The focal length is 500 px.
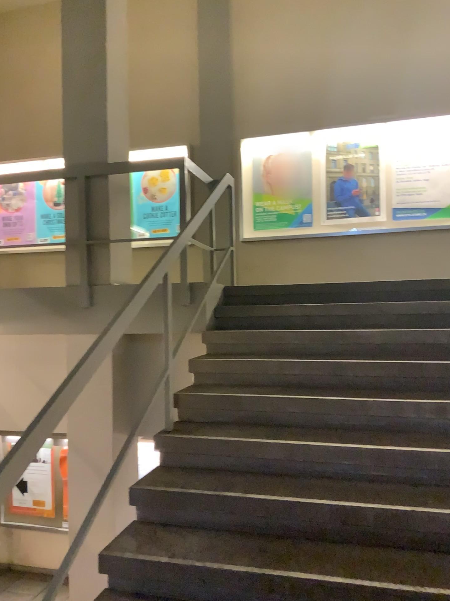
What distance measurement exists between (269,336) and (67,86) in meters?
2.38

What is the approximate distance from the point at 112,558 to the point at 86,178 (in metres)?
2.64

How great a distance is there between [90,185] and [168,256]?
1328mm

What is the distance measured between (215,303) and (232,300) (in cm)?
13

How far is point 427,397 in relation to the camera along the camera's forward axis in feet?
8.57

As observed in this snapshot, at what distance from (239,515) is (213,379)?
1.01 meters

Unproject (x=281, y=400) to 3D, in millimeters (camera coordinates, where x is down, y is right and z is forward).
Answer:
(543, 309, 2749)

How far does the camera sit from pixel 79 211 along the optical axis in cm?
373

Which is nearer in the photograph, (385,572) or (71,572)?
(385,572)

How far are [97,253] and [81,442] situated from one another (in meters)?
1.39

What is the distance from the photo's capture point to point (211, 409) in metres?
2.79

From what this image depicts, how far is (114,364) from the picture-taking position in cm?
389

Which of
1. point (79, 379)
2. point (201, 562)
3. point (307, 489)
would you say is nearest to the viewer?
point (79, 379)

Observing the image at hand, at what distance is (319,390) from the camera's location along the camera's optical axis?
2816 millimetres

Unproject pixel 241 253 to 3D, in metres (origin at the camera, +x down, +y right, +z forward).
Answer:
(-0.41, 0.14, 4.37)

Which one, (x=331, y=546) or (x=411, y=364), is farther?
(x=411, y=364)

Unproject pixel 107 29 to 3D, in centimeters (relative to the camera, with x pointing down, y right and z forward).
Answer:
(-211, -92, 389)

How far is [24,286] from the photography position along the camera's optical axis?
3.88 metres

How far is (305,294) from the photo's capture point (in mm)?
3812

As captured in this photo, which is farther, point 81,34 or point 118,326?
point 81,34

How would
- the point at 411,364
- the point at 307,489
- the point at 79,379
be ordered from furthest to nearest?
the point at 411,364
the point at 307,489
the point at 79,379

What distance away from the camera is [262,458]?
2.43 metres

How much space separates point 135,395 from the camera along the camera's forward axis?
389 cm
